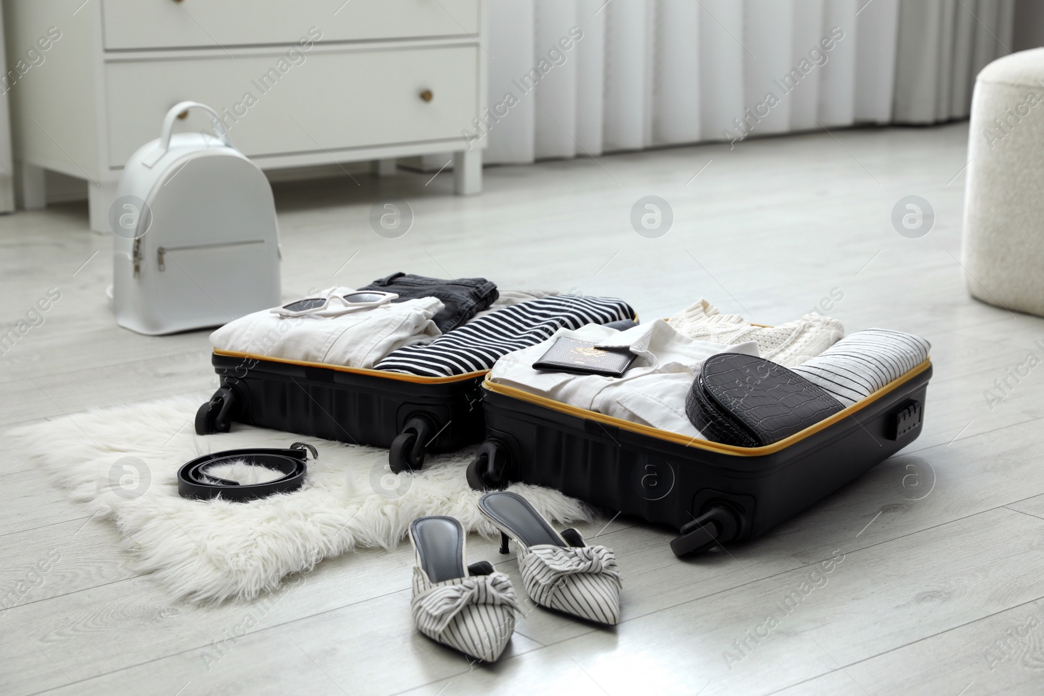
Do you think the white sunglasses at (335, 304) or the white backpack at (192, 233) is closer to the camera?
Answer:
the white sunglasses
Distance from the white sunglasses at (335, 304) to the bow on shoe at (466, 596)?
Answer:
0.70 metres
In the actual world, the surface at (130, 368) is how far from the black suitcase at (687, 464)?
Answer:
1.01 metres
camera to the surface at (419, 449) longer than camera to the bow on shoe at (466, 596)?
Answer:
yes
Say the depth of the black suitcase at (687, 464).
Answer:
1.88 metres
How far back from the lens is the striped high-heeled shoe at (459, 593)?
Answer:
1.70 metres
